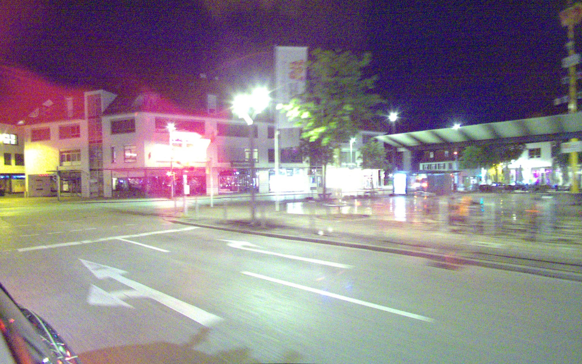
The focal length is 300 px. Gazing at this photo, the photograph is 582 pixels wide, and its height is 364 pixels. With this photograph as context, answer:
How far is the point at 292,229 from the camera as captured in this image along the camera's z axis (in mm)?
9538

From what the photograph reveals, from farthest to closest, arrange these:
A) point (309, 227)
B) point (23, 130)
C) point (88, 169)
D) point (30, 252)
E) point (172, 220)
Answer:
point (23, 130)
point (88, 169)
point (172, 220)
point (309, 227)
point (30, 252)

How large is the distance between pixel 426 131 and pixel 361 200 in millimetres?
18375

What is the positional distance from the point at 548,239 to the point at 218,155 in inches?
1494

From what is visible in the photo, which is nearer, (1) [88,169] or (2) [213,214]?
(2) [213,214]

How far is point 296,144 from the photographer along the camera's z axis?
2173 cm

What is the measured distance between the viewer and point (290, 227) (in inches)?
391

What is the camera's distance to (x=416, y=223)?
9.73 meters

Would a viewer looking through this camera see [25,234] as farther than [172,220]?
No

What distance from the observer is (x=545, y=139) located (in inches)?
287

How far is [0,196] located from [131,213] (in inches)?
1725

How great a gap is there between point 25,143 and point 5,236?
43550 mm

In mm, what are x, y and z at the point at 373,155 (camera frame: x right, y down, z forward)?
(7740, -2225, 26793)

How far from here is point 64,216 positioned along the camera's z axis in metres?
18.5

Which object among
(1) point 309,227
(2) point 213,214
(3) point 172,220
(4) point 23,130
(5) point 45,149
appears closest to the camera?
(1) point 309,227

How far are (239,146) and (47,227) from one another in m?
30.4

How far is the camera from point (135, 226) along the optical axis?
41.0 feet

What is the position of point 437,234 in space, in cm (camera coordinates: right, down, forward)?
(385, 134, 773)

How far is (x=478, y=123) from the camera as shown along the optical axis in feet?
22.4

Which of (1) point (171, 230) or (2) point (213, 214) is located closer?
(1) point (171, 230)

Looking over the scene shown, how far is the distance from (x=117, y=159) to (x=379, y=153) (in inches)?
1231

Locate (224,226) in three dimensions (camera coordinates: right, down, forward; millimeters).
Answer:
(-2229, 1587, 10790)

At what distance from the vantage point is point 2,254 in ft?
24.0
